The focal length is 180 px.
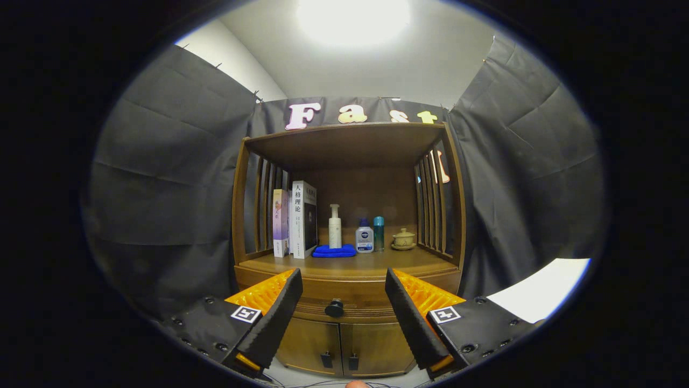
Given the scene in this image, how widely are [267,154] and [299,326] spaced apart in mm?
594

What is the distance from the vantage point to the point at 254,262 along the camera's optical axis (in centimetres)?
40.6

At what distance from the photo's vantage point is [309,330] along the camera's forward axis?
12.18 inches

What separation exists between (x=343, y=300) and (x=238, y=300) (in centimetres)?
31.3

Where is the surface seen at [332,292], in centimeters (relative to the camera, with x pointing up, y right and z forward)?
(-22.4, -3.7, 33.1)

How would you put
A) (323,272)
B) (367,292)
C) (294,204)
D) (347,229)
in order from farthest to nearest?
(347,229)
(294,204)
(323,272)
(367,292)

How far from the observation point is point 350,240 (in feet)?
2.25

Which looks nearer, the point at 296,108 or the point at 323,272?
the point at 323,272

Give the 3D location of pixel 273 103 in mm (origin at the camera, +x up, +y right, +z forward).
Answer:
(993, -669, 1227)

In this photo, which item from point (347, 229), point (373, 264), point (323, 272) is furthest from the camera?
point (347, 229)

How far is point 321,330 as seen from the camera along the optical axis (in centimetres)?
30.7

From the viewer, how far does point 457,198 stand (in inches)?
13.63

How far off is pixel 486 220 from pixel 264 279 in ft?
3.83

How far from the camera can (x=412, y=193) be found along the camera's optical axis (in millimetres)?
693

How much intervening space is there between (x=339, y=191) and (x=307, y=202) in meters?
0.20

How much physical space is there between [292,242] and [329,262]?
0.15 metres

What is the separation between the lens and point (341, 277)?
34.5cm

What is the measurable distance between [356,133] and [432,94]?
2.37 m

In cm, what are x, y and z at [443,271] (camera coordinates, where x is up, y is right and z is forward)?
(-18.0, 20.9, 32.3)

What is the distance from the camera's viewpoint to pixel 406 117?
136.9 cm

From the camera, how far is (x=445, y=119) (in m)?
1.40

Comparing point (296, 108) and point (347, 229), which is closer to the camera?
point (347, 229)

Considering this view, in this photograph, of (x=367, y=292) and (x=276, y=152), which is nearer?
(x=367, y=292)
